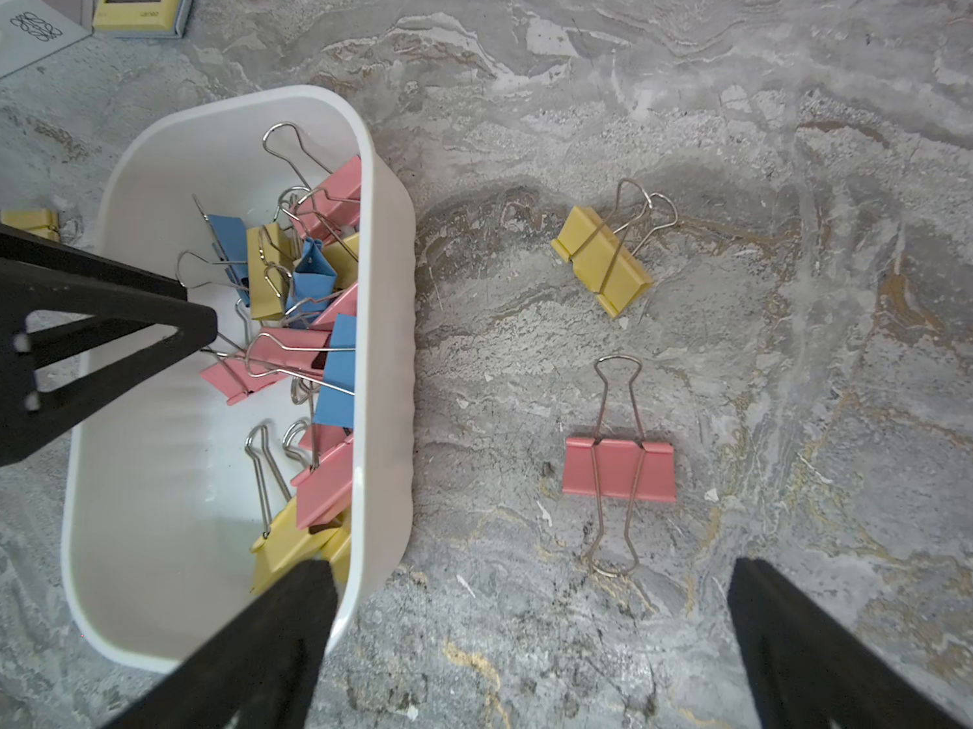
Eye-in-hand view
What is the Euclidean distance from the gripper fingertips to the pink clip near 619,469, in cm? roughly 12 cm
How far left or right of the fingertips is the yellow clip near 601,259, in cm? Something like 3 cm right.
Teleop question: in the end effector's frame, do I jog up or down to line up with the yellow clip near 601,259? Shift up.
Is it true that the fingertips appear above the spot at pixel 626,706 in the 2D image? Yes.
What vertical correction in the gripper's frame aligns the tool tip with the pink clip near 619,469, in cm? Shift 6 cm down.
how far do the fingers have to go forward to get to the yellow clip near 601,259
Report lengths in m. Around 0.15 m to go.
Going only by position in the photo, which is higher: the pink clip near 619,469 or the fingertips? In the photo, the pink clip near 619,469 appears higher than the fingertips.
